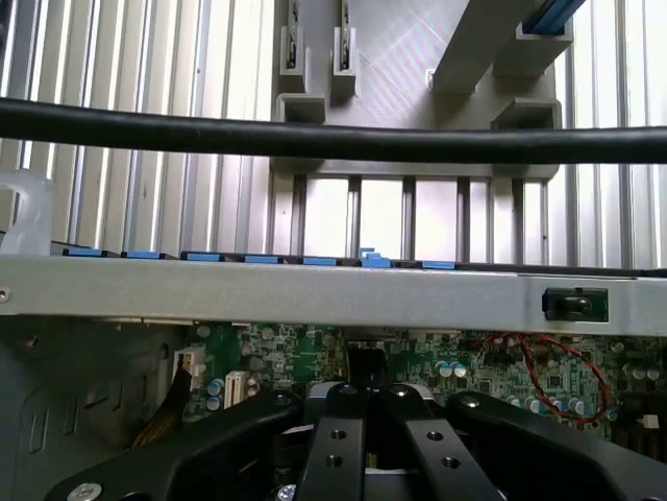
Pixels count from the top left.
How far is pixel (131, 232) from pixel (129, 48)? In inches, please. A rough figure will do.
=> 5 inches
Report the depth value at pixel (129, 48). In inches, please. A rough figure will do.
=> 12 inches
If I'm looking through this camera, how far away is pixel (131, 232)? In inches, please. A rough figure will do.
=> 11 inches
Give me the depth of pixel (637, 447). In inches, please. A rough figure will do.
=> 10 inches
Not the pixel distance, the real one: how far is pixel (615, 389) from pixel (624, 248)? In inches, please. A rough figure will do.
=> 4 inches
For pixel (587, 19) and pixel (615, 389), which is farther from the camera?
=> Pixel (587, 19)
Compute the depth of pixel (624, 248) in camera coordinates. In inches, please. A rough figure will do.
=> 12 inches
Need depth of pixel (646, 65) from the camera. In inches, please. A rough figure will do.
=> 12 inches
